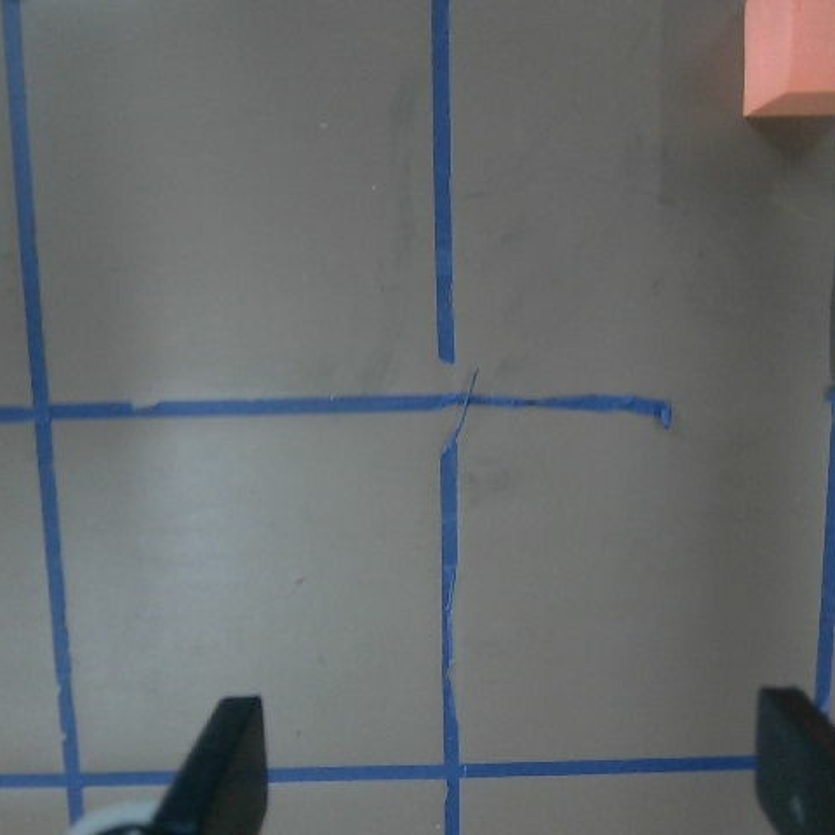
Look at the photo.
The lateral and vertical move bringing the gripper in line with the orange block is 173 mm right and 214 mm up.
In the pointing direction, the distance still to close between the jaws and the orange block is 270 mm.
